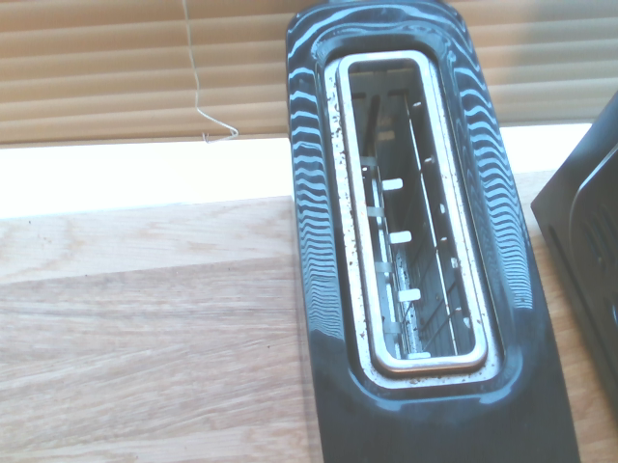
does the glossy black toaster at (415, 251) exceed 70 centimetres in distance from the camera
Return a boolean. false
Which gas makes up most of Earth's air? Nitrogen
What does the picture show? A shiny black long-slot toaster seen from above, on a wood-grain surface next to window blinds.
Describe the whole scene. A glossy black toaster with one long, metal-rimmed slot stands on a light wood-grain surface. Behind it are horizontal window blinds with a thin cord hanging down, and bright light falls along the surface near them. Part of another dark object shows at the right edge.
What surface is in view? A light wood-grain surface
